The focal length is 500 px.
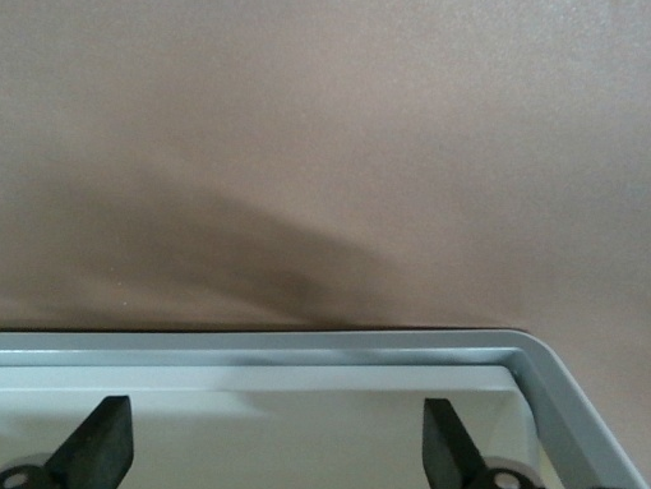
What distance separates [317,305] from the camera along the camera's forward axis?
0.197 m

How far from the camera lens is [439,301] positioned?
197 millimetres

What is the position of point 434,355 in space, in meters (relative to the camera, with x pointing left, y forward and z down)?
(-0.042, 0.195, 0.043)

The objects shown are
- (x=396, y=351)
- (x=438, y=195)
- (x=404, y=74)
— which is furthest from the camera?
(x=396, y=351)

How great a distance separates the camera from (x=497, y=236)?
18.1cm

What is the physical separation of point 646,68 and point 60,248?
206 millimetres

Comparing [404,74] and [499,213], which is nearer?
[404,74]

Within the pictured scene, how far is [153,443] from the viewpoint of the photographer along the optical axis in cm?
19.4

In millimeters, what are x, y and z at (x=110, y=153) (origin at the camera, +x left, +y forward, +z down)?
(73, 164, -31)

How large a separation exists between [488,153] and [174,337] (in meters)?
0.134

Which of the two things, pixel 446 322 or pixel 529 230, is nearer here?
pixel 529 230

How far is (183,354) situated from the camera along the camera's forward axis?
0.611 ft

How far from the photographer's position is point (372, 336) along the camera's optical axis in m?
0.197

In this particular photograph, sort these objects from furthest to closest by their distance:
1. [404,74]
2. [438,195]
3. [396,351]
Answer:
[396,351] > [438,195] > [404,74]

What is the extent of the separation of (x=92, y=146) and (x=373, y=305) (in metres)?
0.118

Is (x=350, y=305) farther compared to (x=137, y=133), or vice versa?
(x=350, y=305)

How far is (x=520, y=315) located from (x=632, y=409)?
0.282 feet

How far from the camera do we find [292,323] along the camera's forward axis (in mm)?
202

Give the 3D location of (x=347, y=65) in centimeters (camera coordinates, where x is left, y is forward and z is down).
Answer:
(-0.7, 15.1, -5.5)

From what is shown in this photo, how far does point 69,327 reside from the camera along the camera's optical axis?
20.0cm

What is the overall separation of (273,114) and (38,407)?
0.139 m

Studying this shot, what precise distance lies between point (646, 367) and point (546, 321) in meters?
0.057

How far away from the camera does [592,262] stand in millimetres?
189
